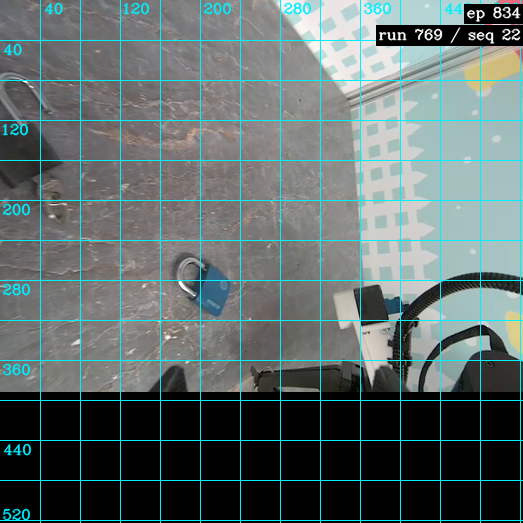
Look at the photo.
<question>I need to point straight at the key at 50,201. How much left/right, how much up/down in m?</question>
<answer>left: 0.150 metres, then up: 0.010 metres</answer>
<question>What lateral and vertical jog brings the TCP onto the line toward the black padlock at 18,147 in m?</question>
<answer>left: 0.156 metres, then up: 0.044 metres</answer>
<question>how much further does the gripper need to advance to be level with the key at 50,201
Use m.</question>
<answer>0.120 metres</answer>
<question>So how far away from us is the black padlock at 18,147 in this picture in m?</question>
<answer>0.178 metres</answer>
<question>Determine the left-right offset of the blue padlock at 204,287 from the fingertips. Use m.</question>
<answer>left: 0.066 metres</answer>
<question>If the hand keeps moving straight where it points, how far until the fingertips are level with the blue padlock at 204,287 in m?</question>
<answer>0.162 metres</answer>
